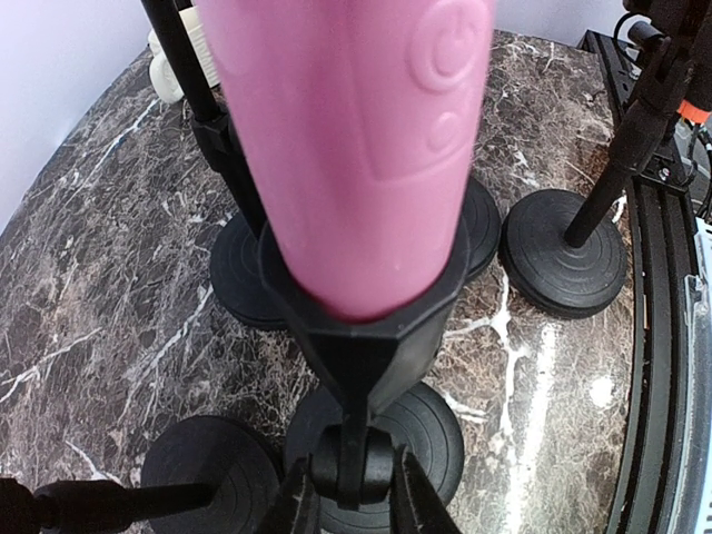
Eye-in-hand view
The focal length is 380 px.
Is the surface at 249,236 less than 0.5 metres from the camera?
Yes.
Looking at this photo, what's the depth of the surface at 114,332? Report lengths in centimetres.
28.3 centimetres.
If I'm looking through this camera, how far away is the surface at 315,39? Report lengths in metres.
0.034 metres.
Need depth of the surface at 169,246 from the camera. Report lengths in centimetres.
31.5 centimetres.
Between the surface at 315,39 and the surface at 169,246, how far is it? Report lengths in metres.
0.320 metres.
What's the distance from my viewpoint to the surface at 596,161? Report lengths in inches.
12.1 inches.
